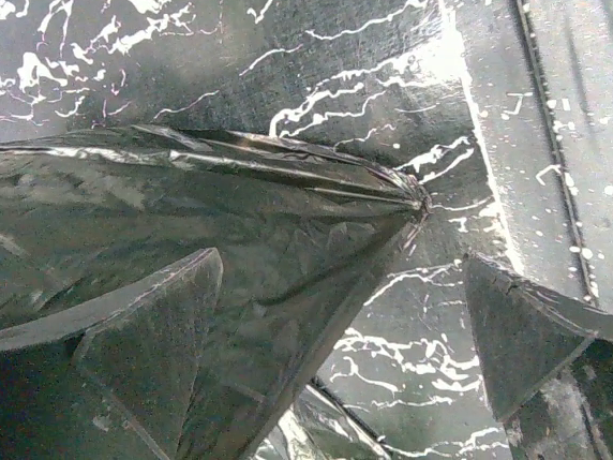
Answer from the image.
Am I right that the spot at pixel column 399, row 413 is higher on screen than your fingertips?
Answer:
No.
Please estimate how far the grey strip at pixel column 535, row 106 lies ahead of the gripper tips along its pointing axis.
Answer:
Something like 14.1 cm.
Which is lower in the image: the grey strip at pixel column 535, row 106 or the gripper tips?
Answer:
The gripper tips are lower in the image.
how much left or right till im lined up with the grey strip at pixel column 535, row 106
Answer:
I'd say 12.4 cm to the right.
